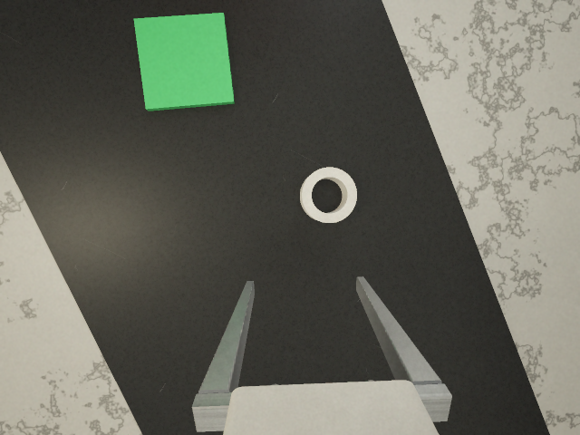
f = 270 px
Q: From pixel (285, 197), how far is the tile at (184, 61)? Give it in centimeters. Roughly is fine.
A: 15 centimeters
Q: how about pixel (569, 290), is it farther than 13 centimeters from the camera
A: yes
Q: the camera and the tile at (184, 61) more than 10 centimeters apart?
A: yes
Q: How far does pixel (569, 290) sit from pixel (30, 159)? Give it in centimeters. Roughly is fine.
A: 53 centimeters
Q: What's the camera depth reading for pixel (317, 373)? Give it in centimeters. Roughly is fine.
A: 26 centimeters
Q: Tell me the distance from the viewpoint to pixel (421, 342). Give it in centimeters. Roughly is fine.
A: 27 centimeters
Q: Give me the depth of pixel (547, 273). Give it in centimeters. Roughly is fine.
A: 27 centimeters
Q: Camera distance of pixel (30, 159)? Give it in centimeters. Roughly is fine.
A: 24 centimeters
